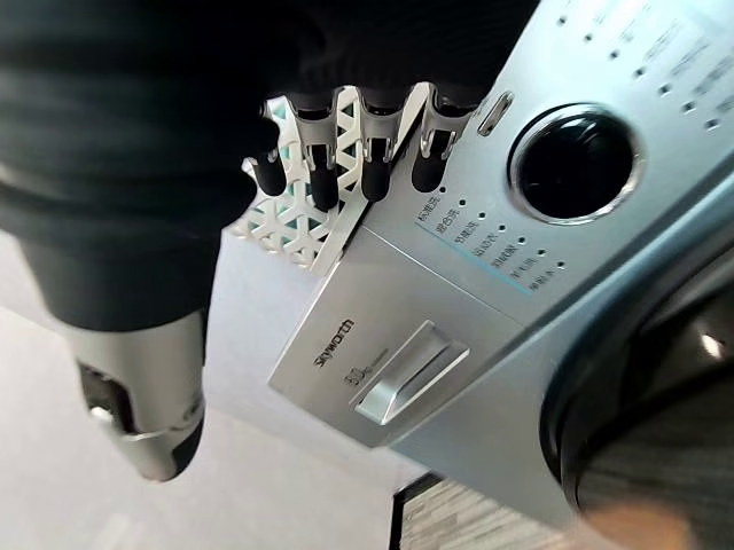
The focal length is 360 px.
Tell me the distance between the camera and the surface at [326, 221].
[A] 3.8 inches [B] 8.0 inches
[B]
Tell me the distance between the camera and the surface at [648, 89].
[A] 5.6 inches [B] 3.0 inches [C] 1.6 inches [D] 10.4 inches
[A]
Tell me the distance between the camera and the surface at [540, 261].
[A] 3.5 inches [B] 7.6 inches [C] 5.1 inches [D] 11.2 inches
[B]
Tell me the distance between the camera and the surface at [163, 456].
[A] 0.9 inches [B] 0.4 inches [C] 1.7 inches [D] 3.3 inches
[D]
